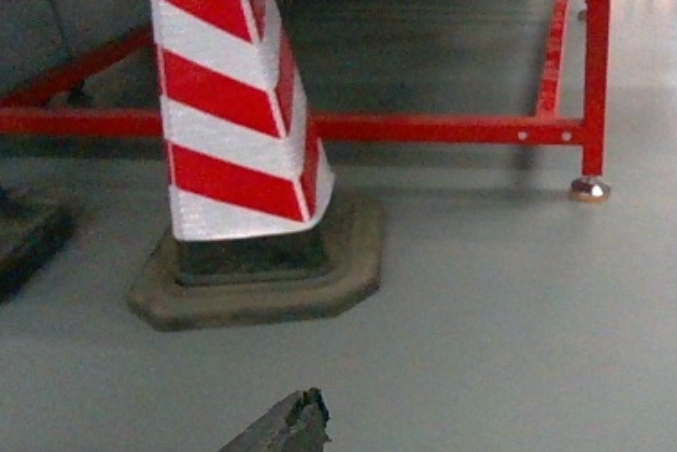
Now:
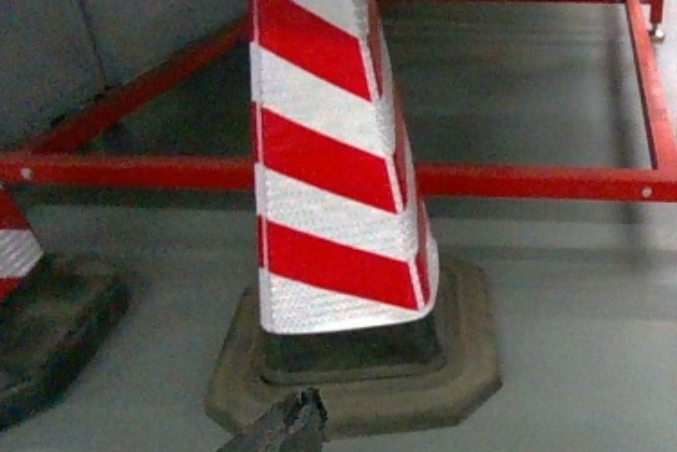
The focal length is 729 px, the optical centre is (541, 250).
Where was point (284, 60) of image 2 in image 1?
[178, 9]
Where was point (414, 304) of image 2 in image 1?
[300, 217]
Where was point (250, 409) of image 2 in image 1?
[165, 304]
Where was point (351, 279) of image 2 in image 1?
[245, 194]
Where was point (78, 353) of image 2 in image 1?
[25, 265]
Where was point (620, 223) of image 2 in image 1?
[512, 169]
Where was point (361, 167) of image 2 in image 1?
[249, 98]
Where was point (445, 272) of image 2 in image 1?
[344, 201]
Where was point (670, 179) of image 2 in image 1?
[542, 124]
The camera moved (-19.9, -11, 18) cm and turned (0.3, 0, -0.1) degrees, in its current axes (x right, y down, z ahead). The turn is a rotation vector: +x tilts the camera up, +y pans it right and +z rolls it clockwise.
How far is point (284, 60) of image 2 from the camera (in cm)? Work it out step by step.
Match in image 1: (178, 9)
Lens distortion: small
Corrected for the turn = (178, 9) rotated by (-0.3, 0, 0.1) degrees = (179, 13)
Parallax in x = 179 - 284 = -105 px
Pixels from centre = 179 - 541 = -362 px
Depth = (focal length · move right - pixels from centre · move ahead) / parallax = (729 · (-19.9) - (-362) · 18) / (-105) = (-14507.1 - (-6516)) / (-105) = -7991.1 / (-105) = 76.1 cm
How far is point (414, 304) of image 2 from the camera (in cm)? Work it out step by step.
Match in image 1: (300, 217)
Lens distortion: small
Corrected for the turn = (300, 217) rotated by (-0.3, 0, 0.1) degrees = (300, 220)
Parallax in x = 300 - 414 = -114 px
Pixels from centre = 300 - 541 = -241 px
Depth = (focal length · move right - pixels from centre · move ahead) / parallax = (729 · (-19.9) - (-241) · 18) / (-114) = (-14507.1 - (-4338)) / (-114) = -10169.1 / (-114) = 89.2 cm
